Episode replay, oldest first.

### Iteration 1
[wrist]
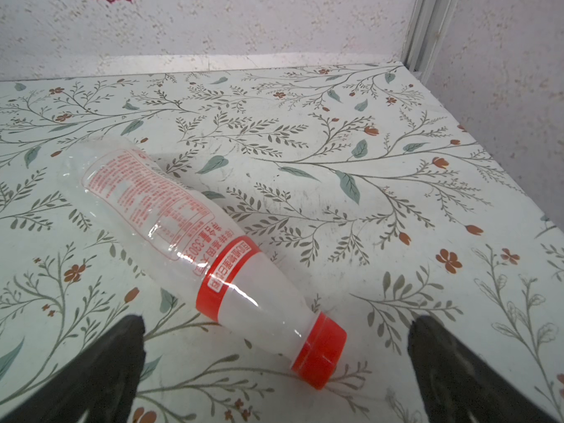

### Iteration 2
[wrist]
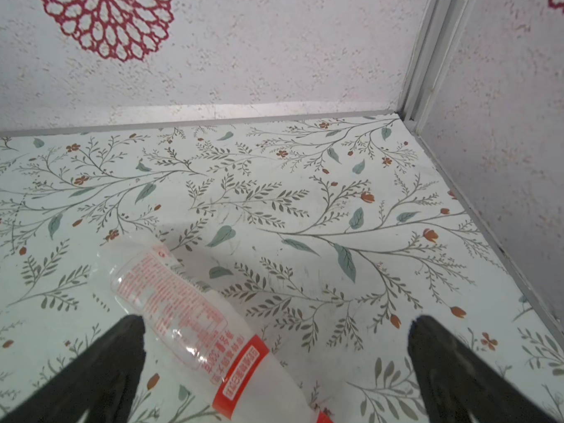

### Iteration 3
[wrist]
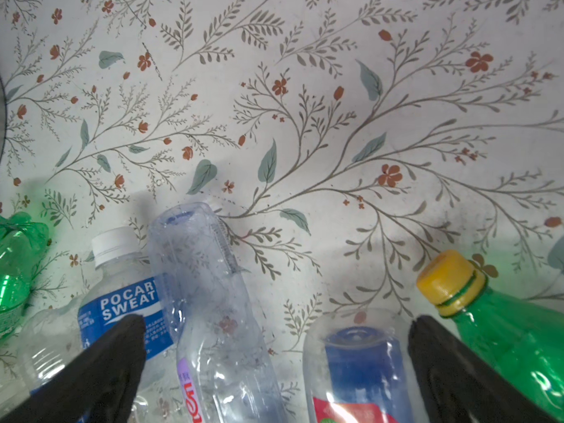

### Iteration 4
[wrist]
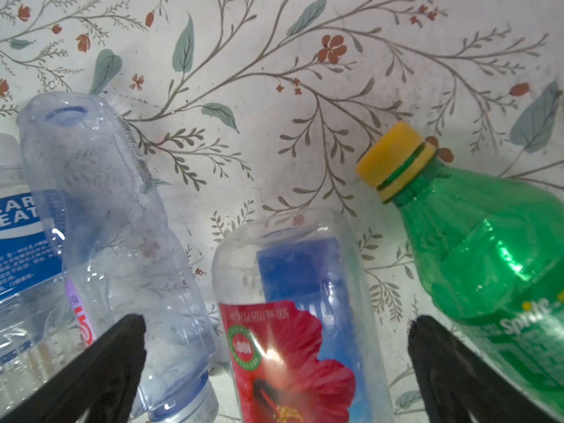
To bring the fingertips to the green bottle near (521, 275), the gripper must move 8.1 cm to the right, 1.7 cm up and 0.8 cm forward.
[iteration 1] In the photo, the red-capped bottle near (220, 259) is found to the left of the gripper.
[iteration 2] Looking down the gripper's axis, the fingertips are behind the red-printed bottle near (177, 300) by 7.4 cm.
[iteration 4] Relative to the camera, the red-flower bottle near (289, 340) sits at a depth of 10.3 cm.
